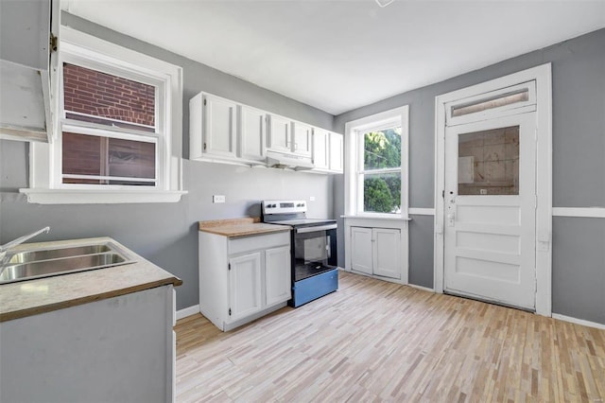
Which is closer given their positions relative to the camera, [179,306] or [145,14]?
[145,14]

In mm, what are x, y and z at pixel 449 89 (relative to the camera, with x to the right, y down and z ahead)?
(1836, -1399, 3215)

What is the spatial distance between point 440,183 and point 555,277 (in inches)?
56.8

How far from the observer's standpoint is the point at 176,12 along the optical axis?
209cm

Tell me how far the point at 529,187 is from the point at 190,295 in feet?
12.3

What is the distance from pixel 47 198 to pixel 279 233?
6.32 feet

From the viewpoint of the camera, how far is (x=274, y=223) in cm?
314

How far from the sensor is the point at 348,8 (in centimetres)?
203

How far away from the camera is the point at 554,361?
1898 mm

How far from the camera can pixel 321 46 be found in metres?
2.54

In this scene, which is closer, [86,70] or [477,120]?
[86,70]

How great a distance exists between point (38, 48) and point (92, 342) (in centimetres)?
98

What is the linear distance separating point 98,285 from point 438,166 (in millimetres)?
3506

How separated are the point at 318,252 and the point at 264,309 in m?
0.95

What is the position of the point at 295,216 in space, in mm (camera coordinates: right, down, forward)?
(-103, 213, 3736)

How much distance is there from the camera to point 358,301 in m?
3.04

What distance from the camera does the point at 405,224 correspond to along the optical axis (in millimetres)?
3574

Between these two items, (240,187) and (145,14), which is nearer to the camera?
(145,14)

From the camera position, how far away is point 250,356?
78.5 inches

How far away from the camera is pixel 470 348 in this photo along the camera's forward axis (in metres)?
2.08

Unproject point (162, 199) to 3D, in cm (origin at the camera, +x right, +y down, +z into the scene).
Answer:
(-137, -2, 252)
